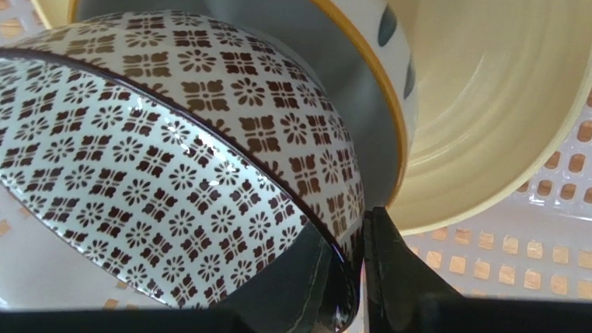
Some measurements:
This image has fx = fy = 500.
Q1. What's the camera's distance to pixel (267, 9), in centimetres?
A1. It's 12.2 centimetres away.

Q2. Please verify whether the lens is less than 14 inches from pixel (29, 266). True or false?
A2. true

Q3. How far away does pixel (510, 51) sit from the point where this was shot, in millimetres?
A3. Around 173 millimetres.

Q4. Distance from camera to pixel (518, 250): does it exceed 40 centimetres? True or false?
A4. false

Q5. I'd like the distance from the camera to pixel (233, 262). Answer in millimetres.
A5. 172 millimetres, roughly.

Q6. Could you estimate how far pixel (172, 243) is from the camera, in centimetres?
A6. 18.0 centimetres.

